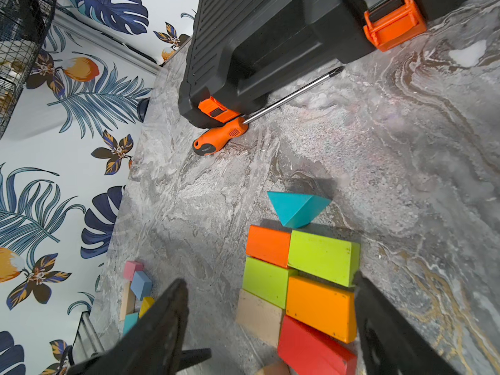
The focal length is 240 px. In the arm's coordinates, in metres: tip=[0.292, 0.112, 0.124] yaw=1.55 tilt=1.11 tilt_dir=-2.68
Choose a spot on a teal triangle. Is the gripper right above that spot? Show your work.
Teal triangle: pixel (298, 208)
Spot straight below the gripper: (384, 288)
Offset right in the image ≈ -0.052 m
Offset up in the image ≈ 0.057 m
Image right, in the arm's axes = (cos(yaw), sin(yaw)) = (cos(1.55), sin(1.55)) = (0.021, 1.000)
Image up, in the arm's axes = (-sin(yaw), cos(yaw)) = (-1.000, 0.021)
Move = offset right × image right + offset up × image up = -0.052 × (0.021, 1.000) + 0.057 × (-1.000, 0.021) = (-0.058, -0.051) m
Goal = tip + move = (0.292, 0.112) + (-0.058, -0.051) = (0.234, 0.061) m
Length of the move = √((-0.058)² + (-0.051)²) = 0.077 m
Lined up (within 0.02 m)? 0.077 ≥ 0.02, so no
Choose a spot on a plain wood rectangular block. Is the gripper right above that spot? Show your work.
Plain wood rectangular block: pixel (260, 316)
Spot straight below the gripper: (384, 288)
Offset right in the image ≈ -0.116 m
Offset up in the image ≈ -0.023 m
Image right, in the arm's axes = (cos(yaw), sin(yaw)) = (cos(1.55), sin(1.55)) = (0.021, 1.000)
Image up, in the arm's axes = (-sin(yaw), cos(yaw)) = (-1.000, 0.021)
Move = offset right × image right + offset up × image up = -0.116 × (0.021, 1.000) + (-0.023) × (-1.000, 0.021) = (0.021, -0.116) m
Goal = tip + move = (0.292, 0.112) + (0.021, -0.116) = (0.313, -0.004) m
Length of the move = √(0.021² + (-0.116)²) = 0.118 m
Lined up (within 0.02 m)? 0.118 ≥ 0.02, so no
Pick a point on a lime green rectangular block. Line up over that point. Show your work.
Lime green rectangular block: pixel (327, 257)
Spot straight below the gripper: (384, 288)
Offset right in the image ≈ -0.037 m
Offset up in the image ≈ 0.019 m
Image right, in the arm's axes = (cos(yaw), sin(yaw)) = (cos(1.55), sin(1.55)) = (0.021, 1.000)
Image up, in the arm's axes = (-sin(yaw), cos(yaw)) = (-1.000, 0.021)
Move = offset right × image right + offset up × image up = -0.037 × (0.021, 1.000) + 0.019 × (-1.000, 0.021) = (-0.020, -0.037) m
Goal = tip + move = (0.292, 0.112) + (-0.020, -0.037) = (0.272, 0.075) m
Length of the move = √((-0.020)² + (-0.037)²) = 0.042 m
Lined up before the move (within 0.02 m)? 0.042 ≥ 0.02, so no
